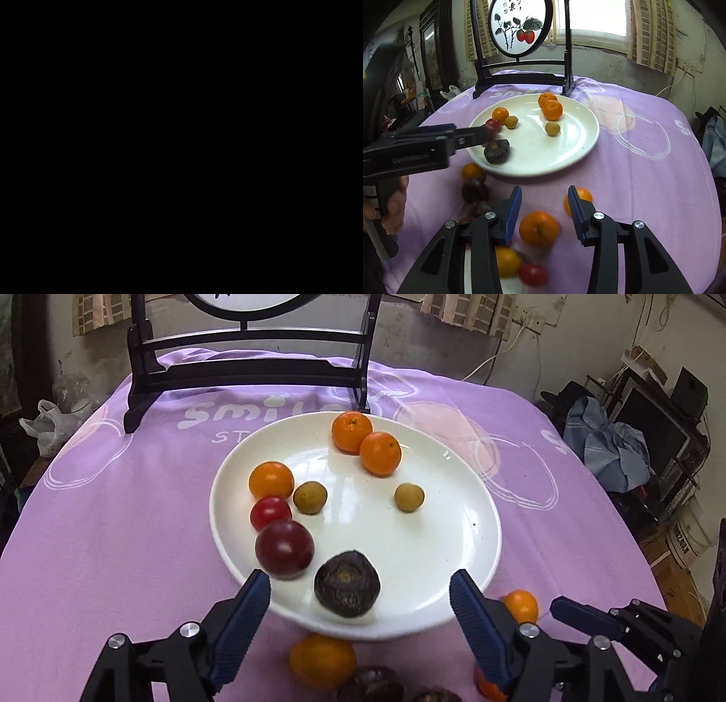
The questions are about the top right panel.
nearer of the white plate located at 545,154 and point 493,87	the white plate located at 545,154
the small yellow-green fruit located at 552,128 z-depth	249 millimetres
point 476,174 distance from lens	186 millimetres
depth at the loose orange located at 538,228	128 millimetres
